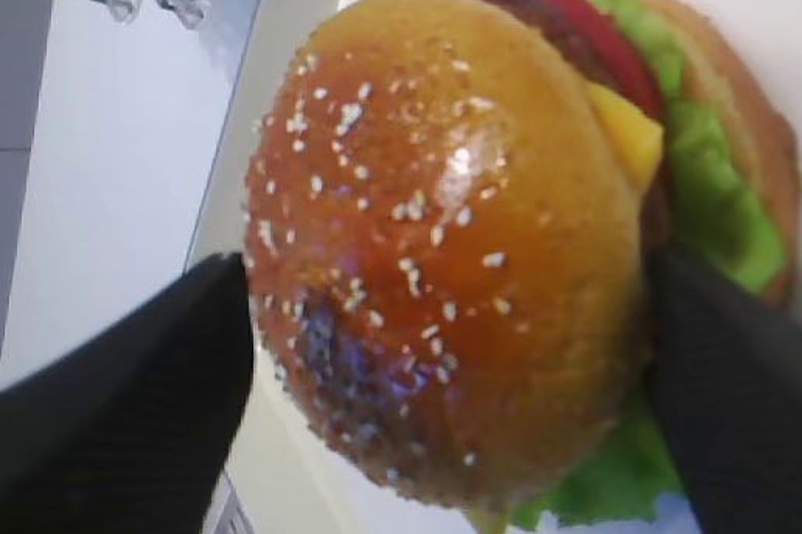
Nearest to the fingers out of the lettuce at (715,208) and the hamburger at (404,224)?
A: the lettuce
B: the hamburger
B
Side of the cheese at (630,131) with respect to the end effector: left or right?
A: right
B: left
A
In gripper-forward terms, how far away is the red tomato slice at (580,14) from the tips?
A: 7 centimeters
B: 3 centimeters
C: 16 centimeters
B
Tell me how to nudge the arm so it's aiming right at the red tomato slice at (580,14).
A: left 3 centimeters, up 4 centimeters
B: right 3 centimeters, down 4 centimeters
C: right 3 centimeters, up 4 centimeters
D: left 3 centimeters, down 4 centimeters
C
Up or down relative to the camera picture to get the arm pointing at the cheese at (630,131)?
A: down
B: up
B
